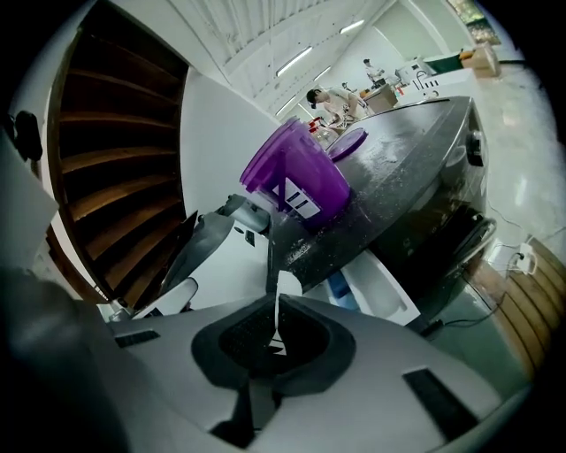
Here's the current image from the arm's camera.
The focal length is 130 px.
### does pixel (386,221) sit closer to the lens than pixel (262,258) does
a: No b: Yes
b

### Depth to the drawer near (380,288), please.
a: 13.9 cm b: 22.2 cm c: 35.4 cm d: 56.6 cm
a

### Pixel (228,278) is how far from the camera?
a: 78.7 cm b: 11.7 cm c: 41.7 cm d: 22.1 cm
c

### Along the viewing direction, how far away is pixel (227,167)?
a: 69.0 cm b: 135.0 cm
b

